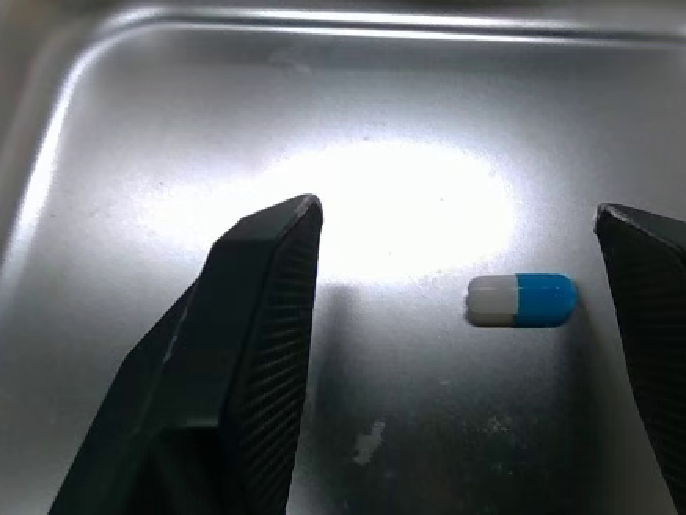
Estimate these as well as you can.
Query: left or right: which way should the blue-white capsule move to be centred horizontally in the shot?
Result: Left.
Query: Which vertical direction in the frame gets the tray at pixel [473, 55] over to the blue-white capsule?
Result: Down.
